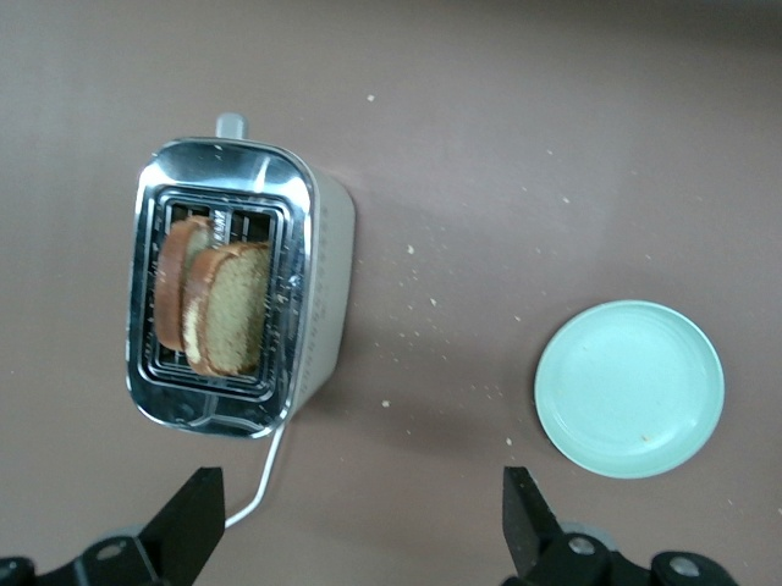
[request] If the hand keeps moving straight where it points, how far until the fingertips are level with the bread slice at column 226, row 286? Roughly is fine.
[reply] 20 cm
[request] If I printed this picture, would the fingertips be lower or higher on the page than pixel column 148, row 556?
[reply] Higher
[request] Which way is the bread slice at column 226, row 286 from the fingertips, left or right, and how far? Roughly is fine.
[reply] Left 12 cm
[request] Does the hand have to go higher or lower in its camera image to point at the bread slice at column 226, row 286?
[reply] Up
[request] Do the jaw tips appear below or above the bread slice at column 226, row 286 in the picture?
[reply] Below
